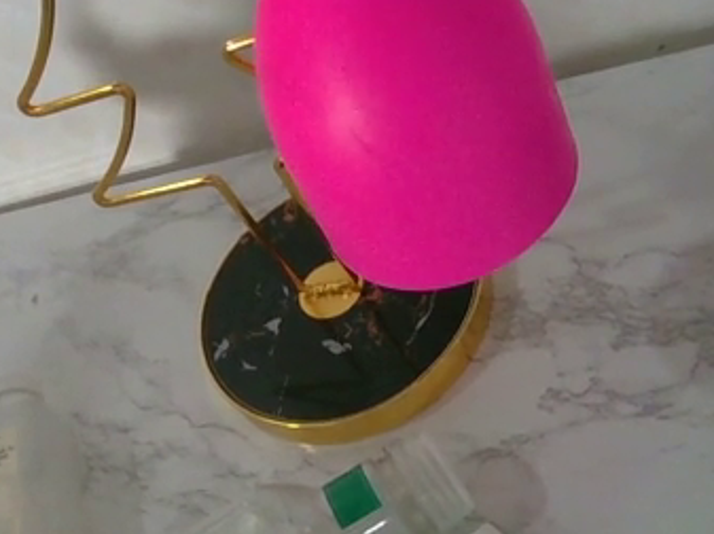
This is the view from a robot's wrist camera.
The depth of pixel (568, 528) is 34.1 cm.
The depth of pixel (98, 335) is 50.4 cm.
The depth of pixel (573, 240) is 42.3 cm.
The depth of pixel (75, 452) is 45.3 cm.
The depth of pixel (162, 443) is 43.7 cm.
